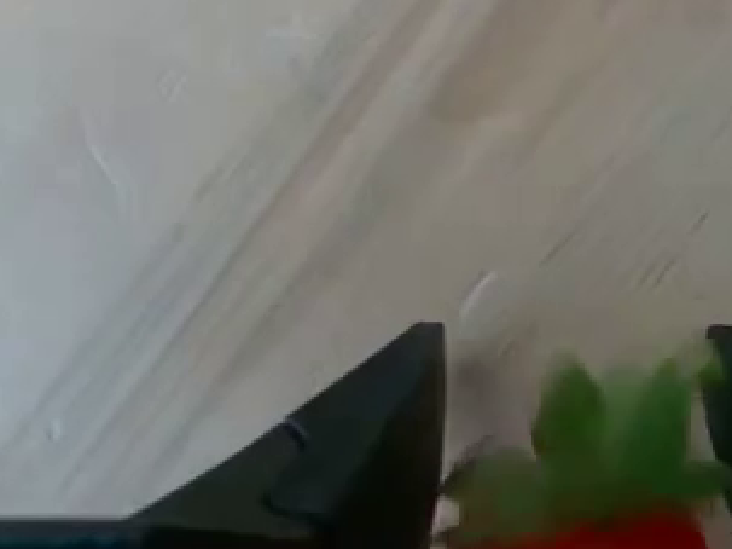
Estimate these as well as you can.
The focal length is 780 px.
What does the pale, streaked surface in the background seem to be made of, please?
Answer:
Possibly wood or a wood-look laminate
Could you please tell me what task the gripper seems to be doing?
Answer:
It seems to be reaching for or picking up a red object with a green leafy top.
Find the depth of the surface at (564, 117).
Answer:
0.106 m.
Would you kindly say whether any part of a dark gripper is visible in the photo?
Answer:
Yes, dark gripper fingers are visible near the bottom of the photo.
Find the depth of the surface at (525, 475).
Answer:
0.103 m.
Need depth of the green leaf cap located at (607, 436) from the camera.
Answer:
0.101 m.
